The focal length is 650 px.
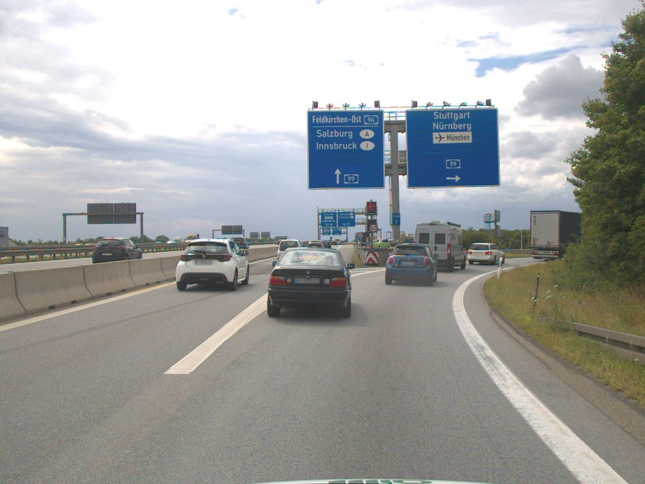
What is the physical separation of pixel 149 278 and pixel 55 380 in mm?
14632

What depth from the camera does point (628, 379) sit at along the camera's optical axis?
6.92 meters

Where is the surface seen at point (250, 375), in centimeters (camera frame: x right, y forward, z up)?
(-82, 744, -144)

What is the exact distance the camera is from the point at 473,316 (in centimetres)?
1349

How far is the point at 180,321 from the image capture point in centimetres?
1237

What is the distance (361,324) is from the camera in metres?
12.0

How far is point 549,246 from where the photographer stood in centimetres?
5335

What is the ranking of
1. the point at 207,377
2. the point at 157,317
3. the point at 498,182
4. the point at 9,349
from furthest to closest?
the point at 498,182 → the point at 157,317 → the point at 9,349 → the point at 207,377

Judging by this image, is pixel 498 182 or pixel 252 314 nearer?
pixel 252 314

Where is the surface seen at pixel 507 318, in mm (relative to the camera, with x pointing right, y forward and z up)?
(3753, 13069, -1471)

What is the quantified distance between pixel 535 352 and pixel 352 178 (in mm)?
40083

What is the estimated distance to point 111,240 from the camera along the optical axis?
108ft

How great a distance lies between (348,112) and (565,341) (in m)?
40.7

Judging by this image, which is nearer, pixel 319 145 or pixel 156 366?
pixel 156 366

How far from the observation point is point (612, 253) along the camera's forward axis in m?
19.1

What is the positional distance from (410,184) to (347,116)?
679 centimetres

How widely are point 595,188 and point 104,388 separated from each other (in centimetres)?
1815

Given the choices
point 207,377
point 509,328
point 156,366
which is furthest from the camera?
point 509,328

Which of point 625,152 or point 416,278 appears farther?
point 416,278

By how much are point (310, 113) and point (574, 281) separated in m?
29.7

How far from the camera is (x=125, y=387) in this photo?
6858 mm

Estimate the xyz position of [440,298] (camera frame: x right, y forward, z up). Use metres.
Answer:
(3.25, 17.90, -1.48)

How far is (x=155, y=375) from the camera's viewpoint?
24.5 ft
